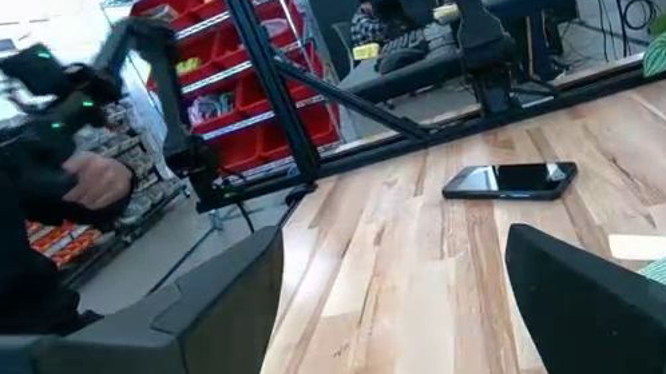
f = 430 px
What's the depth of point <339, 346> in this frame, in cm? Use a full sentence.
From where the picture was taken, point <339, 346> is about 37.9 cm away.
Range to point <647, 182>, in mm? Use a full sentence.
Measured from the camera, point <647, 182> is 406 mm away.
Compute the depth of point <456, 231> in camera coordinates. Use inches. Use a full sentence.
Point <456, 231> is at a depth of 18.5 in.
